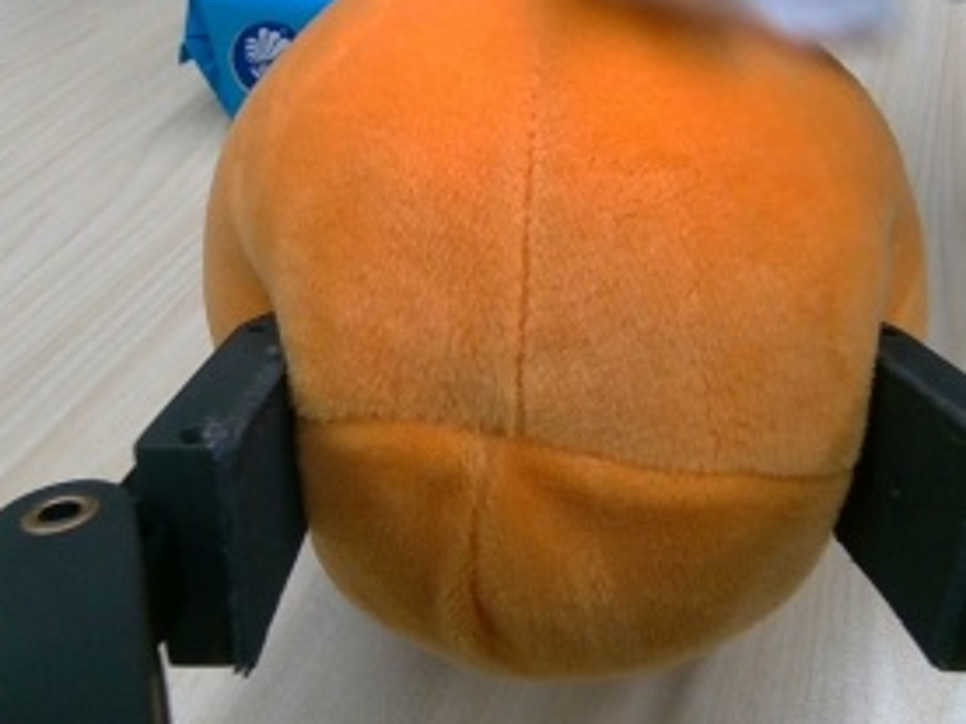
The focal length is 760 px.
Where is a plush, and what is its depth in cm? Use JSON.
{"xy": [561, 222], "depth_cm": 6.8}
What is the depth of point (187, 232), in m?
0.269
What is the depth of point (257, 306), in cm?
9.2
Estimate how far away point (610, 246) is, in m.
0.069
